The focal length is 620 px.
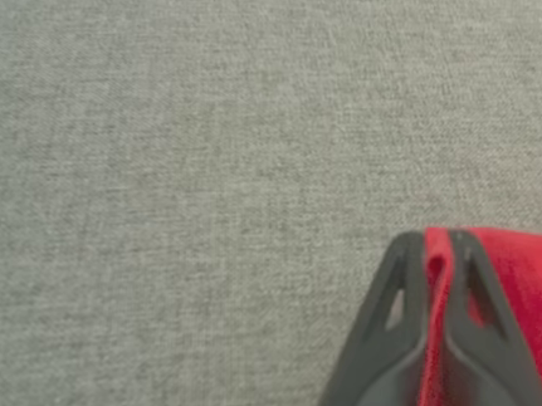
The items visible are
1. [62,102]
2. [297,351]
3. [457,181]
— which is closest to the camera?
[297,351]

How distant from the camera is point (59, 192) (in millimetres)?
145

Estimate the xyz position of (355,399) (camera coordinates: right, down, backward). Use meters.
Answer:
(0.010, 0.023, -0.071)

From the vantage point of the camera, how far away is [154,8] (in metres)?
0.191

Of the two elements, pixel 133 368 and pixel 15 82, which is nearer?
pixel 133 368

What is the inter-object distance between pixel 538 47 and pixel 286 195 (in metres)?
0.093

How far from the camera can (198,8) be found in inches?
7.45

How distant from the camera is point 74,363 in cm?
11.8

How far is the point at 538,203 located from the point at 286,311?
2.46 inches

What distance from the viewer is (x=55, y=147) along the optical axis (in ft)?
0.505

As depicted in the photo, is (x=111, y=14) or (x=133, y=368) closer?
(x=133, y=368)

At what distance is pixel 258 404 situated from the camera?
0.358ft

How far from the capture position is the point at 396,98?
0.157 metres

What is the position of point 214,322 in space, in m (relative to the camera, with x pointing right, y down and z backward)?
(-0.010, 0.022, -0.120)

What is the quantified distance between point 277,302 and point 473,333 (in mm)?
51

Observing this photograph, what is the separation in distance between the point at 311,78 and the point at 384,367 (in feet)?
0.345

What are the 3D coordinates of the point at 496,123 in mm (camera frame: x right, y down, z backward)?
(57, -21, -149)

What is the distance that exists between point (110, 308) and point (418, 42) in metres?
0.110

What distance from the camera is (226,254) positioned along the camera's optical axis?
130mm

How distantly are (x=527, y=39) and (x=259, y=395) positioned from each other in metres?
0.130

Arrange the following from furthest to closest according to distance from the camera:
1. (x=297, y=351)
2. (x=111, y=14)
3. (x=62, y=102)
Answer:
(x=111, y=14) → (x=62, y=102) → (x=297, y=351)

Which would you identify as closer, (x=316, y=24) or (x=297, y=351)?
(x=297, y=351)

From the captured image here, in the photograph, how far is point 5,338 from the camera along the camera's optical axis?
0.404 feet
